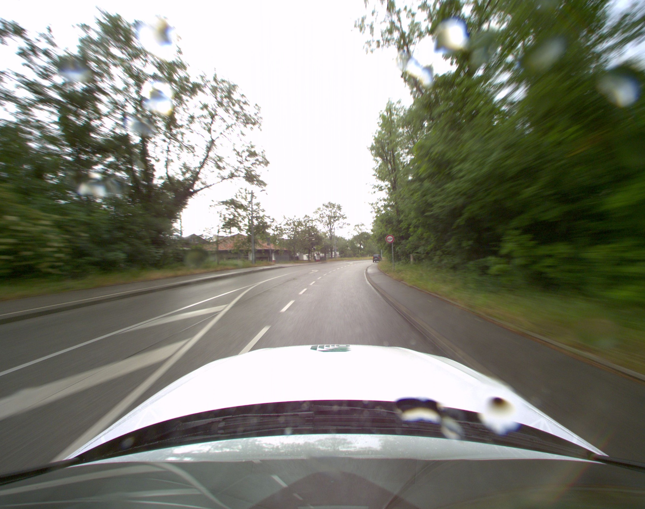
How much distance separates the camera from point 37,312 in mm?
5974

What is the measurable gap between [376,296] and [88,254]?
1349cm

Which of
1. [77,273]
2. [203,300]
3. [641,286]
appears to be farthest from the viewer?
[77,273]

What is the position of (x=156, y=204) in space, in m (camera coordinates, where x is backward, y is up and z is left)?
(-17.52, 3.50, 12.41)

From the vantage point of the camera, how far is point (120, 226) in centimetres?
1343

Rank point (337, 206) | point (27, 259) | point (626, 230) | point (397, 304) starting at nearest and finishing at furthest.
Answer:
point (626, 230) → point (397, 304) → point (27, 259) → point (337, 206)

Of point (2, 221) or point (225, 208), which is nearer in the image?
point (2, 221)

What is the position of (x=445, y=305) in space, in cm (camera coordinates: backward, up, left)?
(-625, -134, -306)

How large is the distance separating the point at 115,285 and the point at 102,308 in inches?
220

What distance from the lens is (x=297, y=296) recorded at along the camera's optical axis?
9002mm

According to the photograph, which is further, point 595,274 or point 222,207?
point 222,207

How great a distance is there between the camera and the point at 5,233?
324 inches

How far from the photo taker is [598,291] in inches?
156

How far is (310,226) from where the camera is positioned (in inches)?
1873

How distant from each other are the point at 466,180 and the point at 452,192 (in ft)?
1.63

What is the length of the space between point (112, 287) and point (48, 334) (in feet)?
22.4

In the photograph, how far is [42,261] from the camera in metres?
8.82

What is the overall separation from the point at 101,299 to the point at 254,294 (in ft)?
15.1

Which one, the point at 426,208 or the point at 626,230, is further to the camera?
the point at 426,208

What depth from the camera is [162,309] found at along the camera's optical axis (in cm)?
681

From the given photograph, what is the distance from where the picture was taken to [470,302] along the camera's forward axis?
578 centimetres

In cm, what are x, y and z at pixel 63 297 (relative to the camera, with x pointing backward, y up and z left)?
(-807, -147, 881)

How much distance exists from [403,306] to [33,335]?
792 cm
